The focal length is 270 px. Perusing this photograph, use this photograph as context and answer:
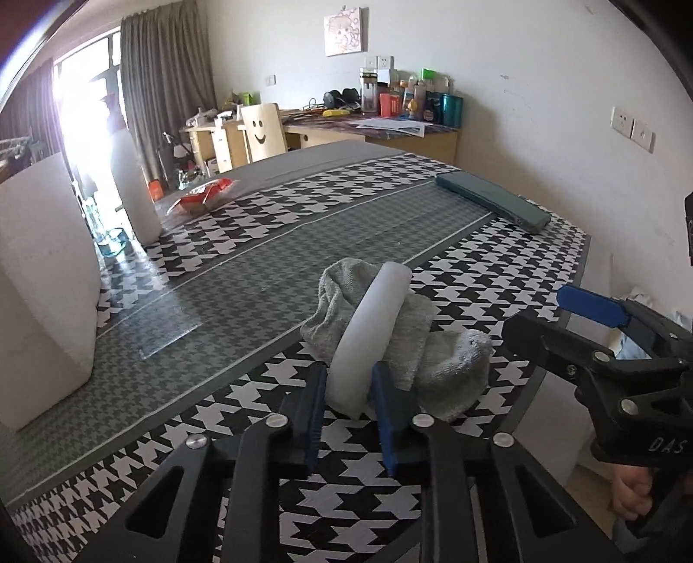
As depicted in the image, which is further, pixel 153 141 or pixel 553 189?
pixel 153 141

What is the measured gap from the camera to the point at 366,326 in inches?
5.23

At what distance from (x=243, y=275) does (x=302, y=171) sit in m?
0.255

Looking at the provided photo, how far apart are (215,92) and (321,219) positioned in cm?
367.1

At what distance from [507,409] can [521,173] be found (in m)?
1.050

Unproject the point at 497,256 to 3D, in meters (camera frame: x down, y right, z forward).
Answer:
(-0.042, 0.137, 0.216)

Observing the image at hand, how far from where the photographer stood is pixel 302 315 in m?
0.171

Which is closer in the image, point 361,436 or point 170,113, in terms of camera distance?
point 361,436

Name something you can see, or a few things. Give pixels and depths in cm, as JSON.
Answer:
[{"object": "crumpled grey knitted cloth", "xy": [438, 354], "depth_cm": 12.9}, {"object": "white foam cylinder", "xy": [372, 334], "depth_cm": 13.0}, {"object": "black-and-white houndstooth tablecloth", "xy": [346, 204], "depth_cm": 28.4}]

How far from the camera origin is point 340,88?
3.866 ft

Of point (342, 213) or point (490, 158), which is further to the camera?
point (490, 158)

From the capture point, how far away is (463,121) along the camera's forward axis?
845 mm

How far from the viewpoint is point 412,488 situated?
0.096 m

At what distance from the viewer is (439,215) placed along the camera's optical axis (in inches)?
10.49

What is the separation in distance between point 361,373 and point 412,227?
0.575 feet

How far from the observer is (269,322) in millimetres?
167

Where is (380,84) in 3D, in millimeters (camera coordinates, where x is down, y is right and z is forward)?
(-963, 141, 885)

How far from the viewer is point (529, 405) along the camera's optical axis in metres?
0.119
